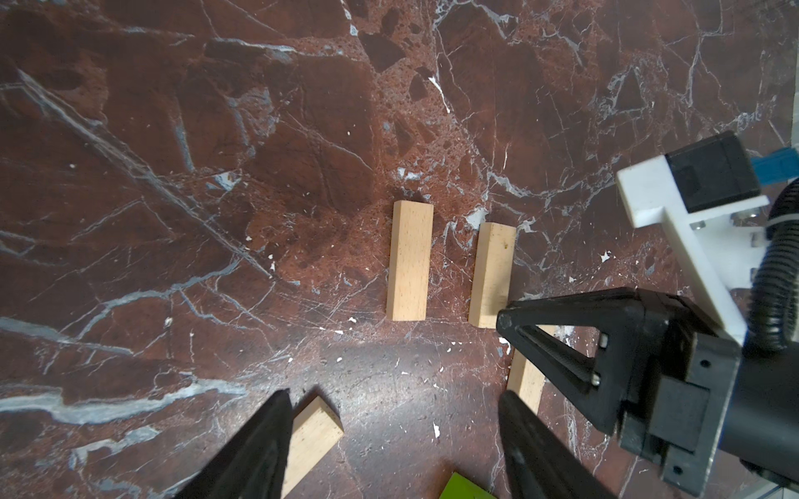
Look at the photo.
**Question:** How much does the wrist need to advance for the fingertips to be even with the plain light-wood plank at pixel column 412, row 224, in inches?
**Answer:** 4.5

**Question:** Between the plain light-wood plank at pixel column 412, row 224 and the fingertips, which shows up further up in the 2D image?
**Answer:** the plain light-wood plank at pixel column 412, row 224

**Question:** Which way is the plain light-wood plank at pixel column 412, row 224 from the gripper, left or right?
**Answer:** right

